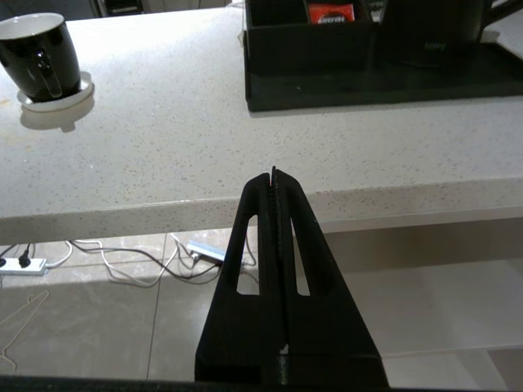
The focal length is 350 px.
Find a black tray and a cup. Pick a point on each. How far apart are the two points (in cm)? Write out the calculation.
Black tray: at (496, 75), depth ≈ 45.0 cm
Cup: at (29, 38), depth ≈ 39.2 cm
Gap across the image ≈ 57.2 cm
Depth gap = 45.0 - 39.2 = 5.8 cm
Distance = sqrt(gap across the image^2 + depth gap^2) = sqrt(57.2^2 + 5.8^2) = 57.5 cm
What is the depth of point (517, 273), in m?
0.677
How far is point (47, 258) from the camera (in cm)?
134.5
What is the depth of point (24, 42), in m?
0.393
